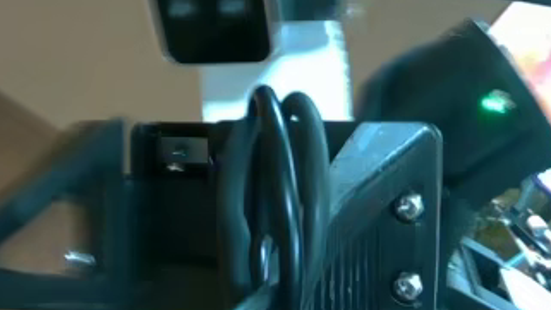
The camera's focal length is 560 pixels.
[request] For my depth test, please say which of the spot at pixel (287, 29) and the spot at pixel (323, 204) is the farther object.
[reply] the spot at pixel (287, 29)
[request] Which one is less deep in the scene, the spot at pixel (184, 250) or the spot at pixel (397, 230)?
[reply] the spot at pixel (397, 230)
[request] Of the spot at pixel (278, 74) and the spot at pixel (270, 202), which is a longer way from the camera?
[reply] the spot at pixel (278, 74)
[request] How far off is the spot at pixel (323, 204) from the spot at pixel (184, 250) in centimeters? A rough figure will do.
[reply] 9 centimetres
